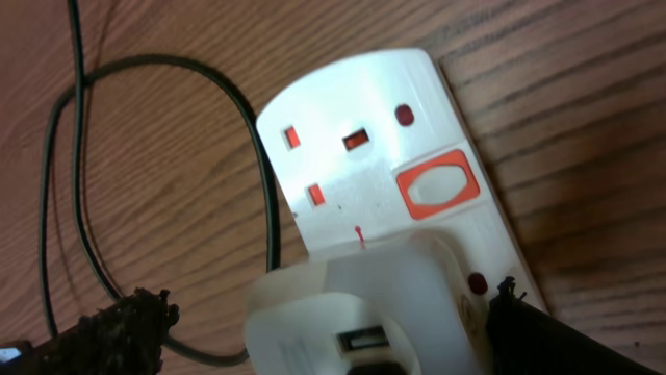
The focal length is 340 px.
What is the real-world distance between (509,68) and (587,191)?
0.149ft

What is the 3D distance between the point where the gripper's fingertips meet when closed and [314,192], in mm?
41

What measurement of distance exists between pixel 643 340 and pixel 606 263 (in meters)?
0.025

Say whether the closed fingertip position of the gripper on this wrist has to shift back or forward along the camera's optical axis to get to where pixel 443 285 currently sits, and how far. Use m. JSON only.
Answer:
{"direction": "back", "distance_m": 0.018}

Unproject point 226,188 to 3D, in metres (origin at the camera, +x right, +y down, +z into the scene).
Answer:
(-0.053, 0.001, 0.172)

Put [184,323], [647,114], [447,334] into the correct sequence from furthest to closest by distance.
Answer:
[184,323]
[647,114]
[447,334]

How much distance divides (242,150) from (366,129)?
7.8cm

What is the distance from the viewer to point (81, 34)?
0.681 ft

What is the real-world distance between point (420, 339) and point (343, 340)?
1.9 cm

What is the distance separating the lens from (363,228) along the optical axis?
11.1 centimetres

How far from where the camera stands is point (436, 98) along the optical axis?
0.330 feet

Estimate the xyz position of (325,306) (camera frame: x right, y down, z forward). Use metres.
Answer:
(-0.001, 0.030, 0.084)

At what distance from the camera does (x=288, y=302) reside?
0.292 feet

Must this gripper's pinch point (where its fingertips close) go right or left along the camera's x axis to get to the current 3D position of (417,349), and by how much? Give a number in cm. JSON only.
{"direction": "right", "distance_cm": 1.9}

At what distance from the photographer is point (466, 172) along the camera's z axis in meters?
0.101

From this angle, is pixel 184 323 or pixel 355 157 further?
pixel 184 323

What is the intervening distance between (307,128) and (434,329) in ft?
0.241

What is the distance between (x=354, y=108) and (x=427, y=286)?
5.8 centimetres

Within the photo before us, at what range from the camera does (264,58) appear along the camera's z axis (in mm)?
150

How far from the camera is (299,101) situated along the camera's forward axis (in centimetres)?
11.6

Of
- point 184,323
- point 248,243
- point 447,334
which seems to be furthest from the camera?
point 184,323

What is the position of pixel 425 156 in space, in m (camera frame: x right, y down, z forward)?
(0.029, -0.009, 0.102)

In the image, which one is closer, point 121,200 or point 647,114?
point 647,114

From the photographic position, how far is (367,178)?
0.108 meters

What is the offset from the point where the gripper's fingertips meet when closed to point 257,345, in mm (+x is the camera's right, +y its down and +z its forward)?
(-21, 11, 1)

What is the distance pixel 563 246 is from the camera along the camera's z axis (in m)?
0.109

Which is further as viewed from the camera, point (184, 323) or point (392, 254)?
point (184, 323)
